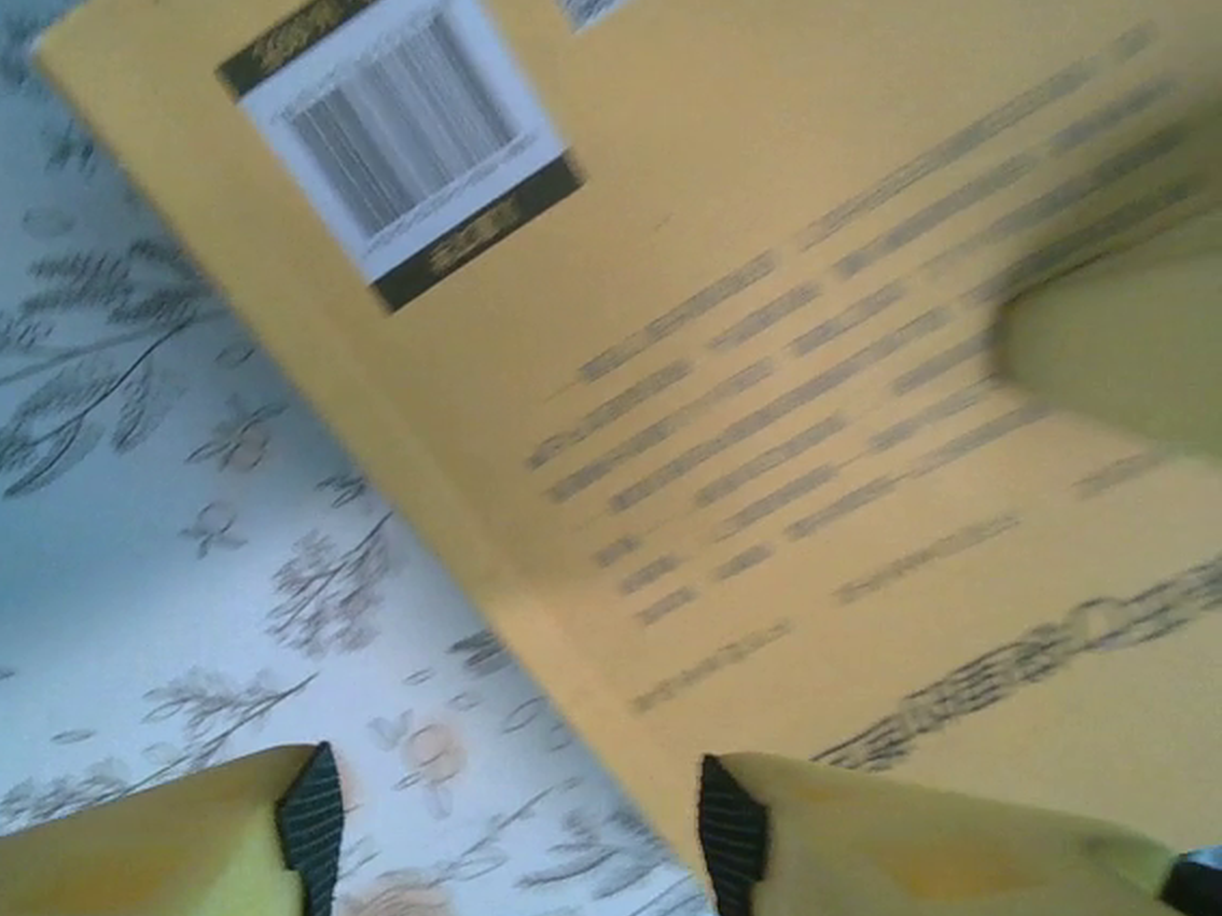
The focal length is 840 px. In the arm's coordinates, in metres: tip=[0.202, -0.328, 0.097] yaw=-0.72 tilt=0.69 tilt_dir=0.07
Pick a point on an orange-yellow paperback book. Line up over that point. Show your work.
Orange-yellow paperback book: at (856, 391)
Spot straight below the gripper: (339, 659)
Gap right in the picture ≈ 0.057 m
Gap up in the picture ≈ 0.047 m
Picture right, in the arm's axes = (cos(yaw), sin(yaw)) = (cos(-0.72), sin(-0.72)) = (0.752, -0.659)
Picture up, in the arm's axes = (-sin(yaw), cos(yaw)) = (0.659, 0.752)
Move = gap right × picture right + gap up × picture up = 0.057 × (0.752, -0.659) + 0.047 × (0.659, 0.752) = (0.074, -0.002) m
Goal = tip + move = (0.202, -0.328) + (0.074, -0.002) = (0.276, -0.330) m
Distance to move = √(0.074² + (-0.002)²) = 0.074 m
Already lined up (within 0.02 m)? 0.074 ≥ 0.02, so no
